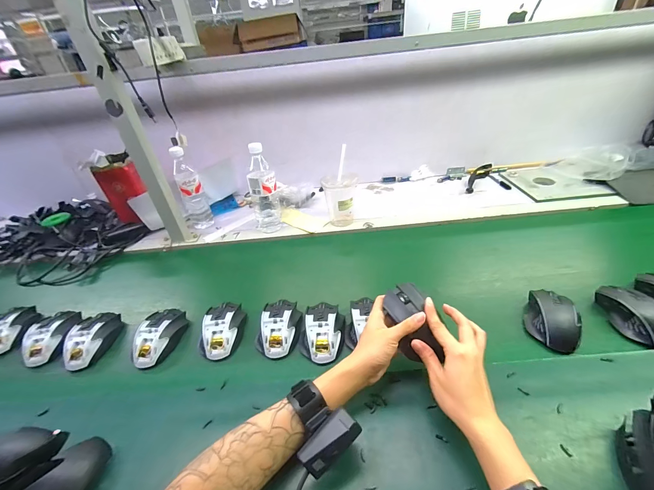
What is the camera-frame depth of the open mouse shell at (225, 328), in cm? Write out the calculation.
Opposite edges: (224, 302), (223, 359)
Physical span across the line of sight: about 10.2 cm
Span in pixels = sqrt((224 - 223)^2 + (359 - 302)^2) = 57 px
Focal length: about 290 px
Distance from the camera = focal length * physical span / span in pixels = 290 * 10.2 / 57 = 51.9 cm
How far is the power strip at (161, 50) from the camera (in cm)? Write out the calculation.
Opposite edges: (137, 54), (181, 47)
Physical span across the line of sight: about 10.3 cm
Span in pixels = sqrt((181 - 137)^2 + (54 - 47)^2) = 45 px
Distance from the camera = focal length * physical span / span in pixels = 290 * 10.3 / 45 = 66.4 cm
